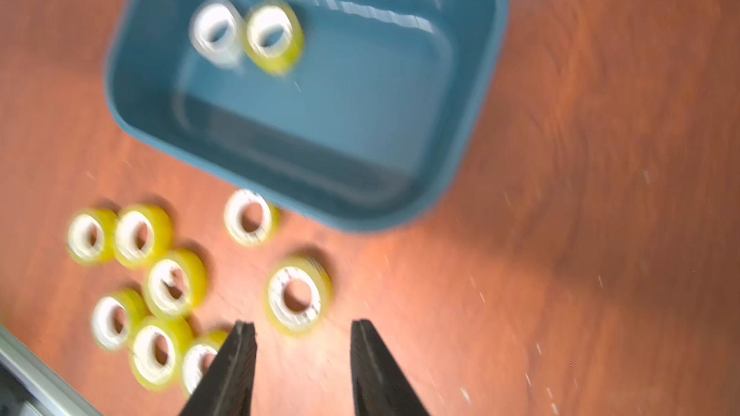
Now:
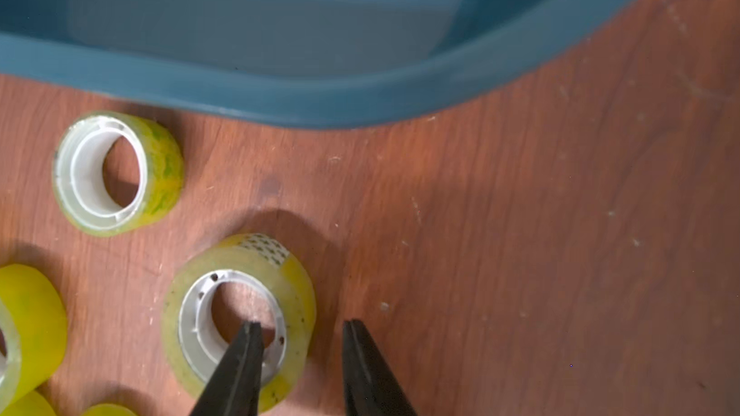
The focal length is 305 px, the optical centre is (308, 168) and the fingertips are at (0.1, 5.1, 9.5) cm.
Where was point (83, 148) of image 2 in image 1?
[239, 202]
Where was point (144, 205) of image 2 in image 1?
[263, 234]
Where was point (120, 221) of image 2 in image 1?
[249, 239]
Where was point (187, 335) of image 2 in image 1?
[273, 298]
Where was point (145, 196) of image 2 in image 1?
[265, 230]
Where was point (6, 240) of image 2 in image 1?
[181, 236]
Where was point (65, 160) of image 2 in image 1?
[230, 206]
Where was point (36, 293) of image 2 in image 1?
[197, 266]
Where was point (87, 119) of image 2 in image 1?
[244, 190]
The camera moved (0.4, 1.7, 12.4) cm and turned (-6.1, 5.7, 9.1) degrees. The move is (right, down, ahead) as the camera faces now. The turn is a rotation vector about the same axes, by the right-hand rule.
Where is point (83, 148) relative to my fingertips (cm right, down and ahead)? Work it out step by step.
Match in image 1: (239, 202)
Lens distortion: small
Corrected for the turn = (239, 202) rotated by (6.1, -5.7, -9.1) degrees = (211, 183)
Disparity in x = 211 - 83 = 128 px
Pixels from centre = 211 - 308 = -97 px
Depth = (focal length * move right - pixels from centre * move ahead) / disparity = (305 * 0.4 - (-97) * 12.4) / 128 = (122 - (-1202.8)) / 128 = 1324.8 / 128 = 10.3 cm
Right of the camera = (x - centre x) * depth / focal length = (83 - 308) * 10.3 / 305 = -7.6 cm
Down from the camera = (y - centre y) * depth / focal length = (148 - 168) * 10.3 / 305 = -0.7 cm
From the fingertips = (right, down, depth) - fingertips = (-7.6, -0.7, 10.3) - (0.1, 5.1, 9.5) = (-7.7, -5.8, 0.8) cm
Between the fingers? no
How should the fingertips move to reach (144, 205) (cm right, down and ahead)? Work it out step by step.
Match in image 1: (263, 234)
Lens distortion: small
Corrected for the turn = (263, 234) rotated by (6.1, -5.7, -9.1) degrees = (241, 210)
Disparity in x = 241 - 144 = 97 px
Pixels from centre = 241 - 308 = -67 px
Depth = (focal length * move right - pixels from centre * move ahead) / disparity = (305 * 0.4 - (-67) * 12.4) / 97 = (122 - (-830.8)) / 97 = 952.8 / 97 = 9.8 cm
Right of the camera = (x - centre x) * depth / focal length = (144 - 308) * 9.8 / 305 = -5.3 cm
Down from the camera = (y - centre y) * depth / focal length = (205 - 168) * 9.8 / 305 = 1.2 cm
From the fingertips = (right, down, depth) - fingertips = (-5.3, 1.2, 9.8) - (0.1, 5.1, 9.5) = (-5.4, -3.9, 0.3) cm
Between the fingers? no
